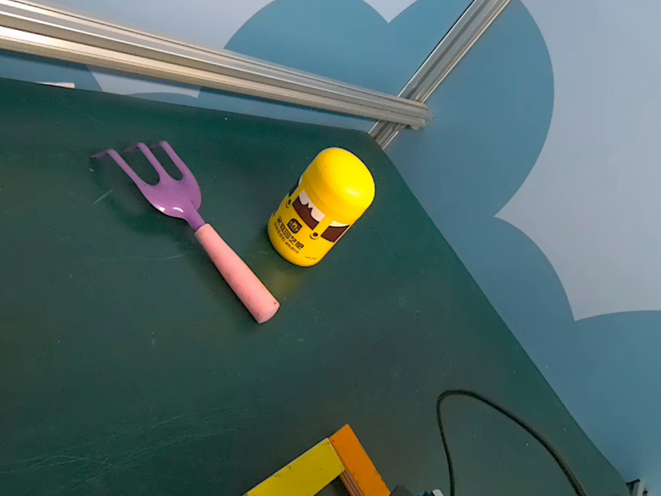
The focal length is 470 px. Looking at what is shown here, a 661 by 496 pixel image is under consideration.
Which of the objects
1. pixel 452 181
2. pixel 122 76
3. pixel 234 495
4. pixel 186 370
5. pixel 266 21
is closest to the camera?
pixel 234 495

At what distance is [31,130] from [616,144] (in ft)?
2.275

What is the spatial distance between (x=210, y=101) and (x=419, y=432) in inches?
16.60

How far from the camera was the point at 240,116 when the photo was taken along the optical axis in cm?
60.1

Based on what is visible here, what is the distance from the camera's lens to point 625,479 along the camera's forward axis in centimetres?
67.9

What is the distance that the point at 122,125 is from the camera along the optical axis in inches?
18.69

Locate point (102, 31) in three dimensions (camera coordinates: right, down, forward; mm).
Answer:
(-187, -168, 401)

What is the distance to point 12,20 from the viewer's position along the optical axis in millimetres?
357

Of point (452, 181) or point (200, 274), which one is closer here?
point (200, 274)

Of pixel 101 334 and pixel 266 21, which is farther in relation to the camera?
pixel 266 21

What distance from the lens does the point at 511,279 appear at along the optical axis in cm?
74.8

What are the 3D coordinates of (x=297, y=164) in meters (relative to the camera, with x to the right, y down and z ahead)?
(-0.040, -0.102, 0.619)

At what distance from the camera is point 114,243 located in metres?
0.395

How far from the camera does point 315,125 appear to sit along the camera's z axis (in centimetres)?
70.9

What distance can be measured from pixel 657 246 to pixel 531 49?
324 mm

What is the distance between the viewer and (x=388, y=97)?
0.711 m

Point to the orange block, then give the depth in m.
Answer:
(359, 469), 0.394 m

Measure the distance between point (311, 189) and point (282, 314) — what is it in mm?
115
